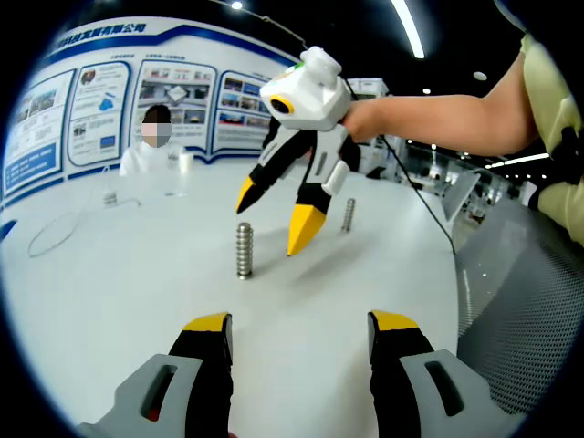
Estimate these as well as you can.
Need to know the nearer one: the spot at pixel (x=329, y=74) or the spot at pixel (x=374, y=159). Answer: spot at pixel (x=329, y=74)
Distance of the spot at pixel (x=189, y=156) from the lens (mm)? Digits only. Answer: 760
Determine whether the spot at pixel (x=312, y=98) is positioned at a distance of less than 300mm from the camera. Answer: yes
Find the depth of the spot at pixel (x=280, y=215). I need it in mm. Digits only. Answer: 369
What's the depth to the spot at pixel (x=257, y=243) (mm)? Digits only. Answer: 262
